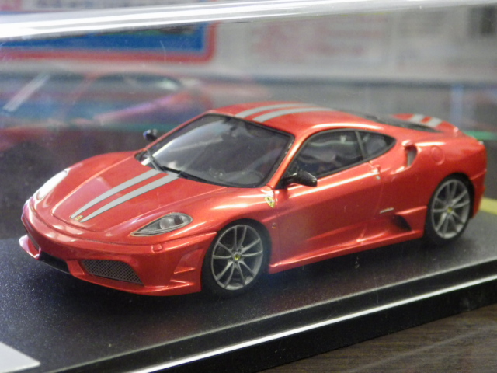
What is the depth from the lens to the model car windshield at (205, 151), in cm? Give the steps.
Opposite edges: (137, 156), (292, 138)
Real size across the line of sight: about 3.0 cm
Size in the image = sqrt((292 - 137)^2 + (156 - 138)^2) = 156 px
Focal length: about 1480 px
Depth = focal length * real size / size in the image = 1480 * 3.0 / 156 = 28.5 cm
